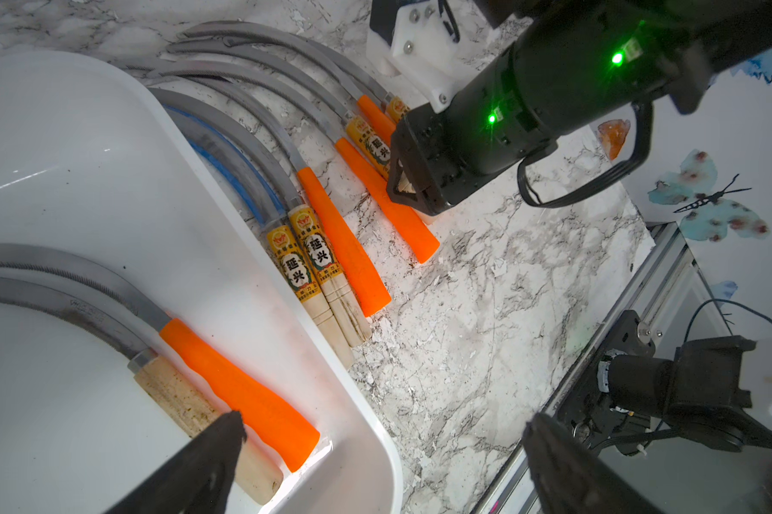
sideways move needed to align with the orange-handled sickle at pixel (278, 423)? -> Roughly 3.1 inches to the left.
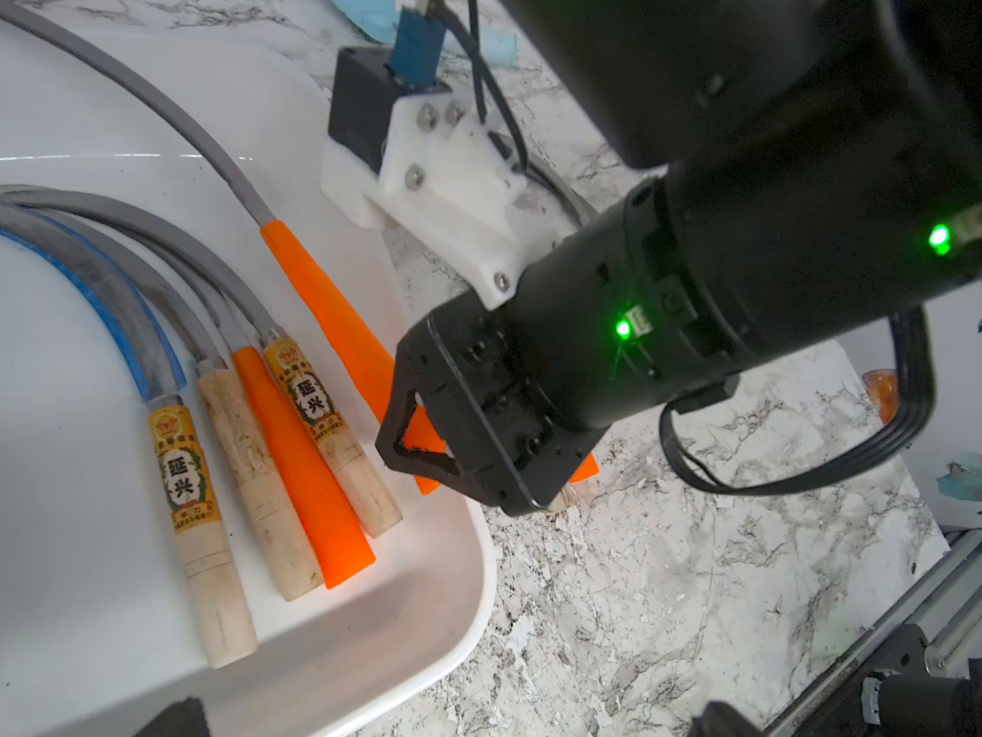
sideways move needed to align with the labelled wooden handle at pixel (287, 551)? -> Roughly 3.1 inches to the left.
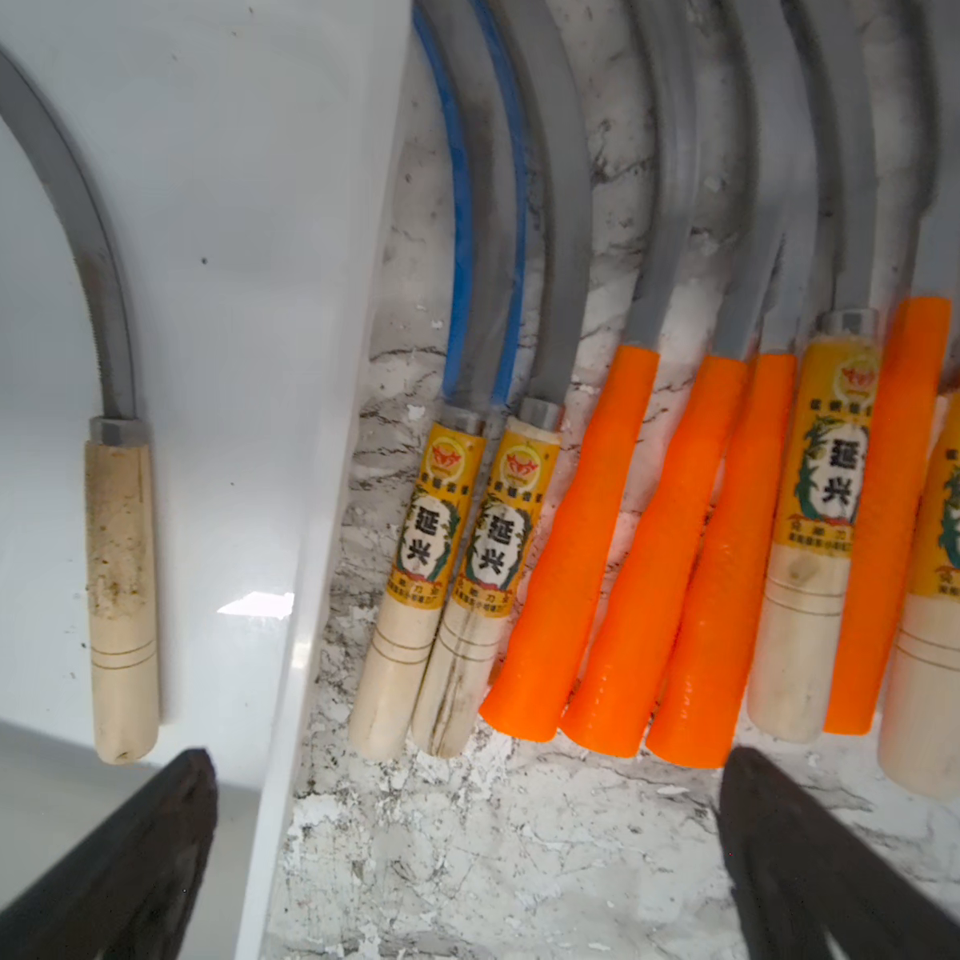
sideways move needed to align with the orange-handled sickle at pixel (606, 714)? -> Roughly 2.2 inches to the right.
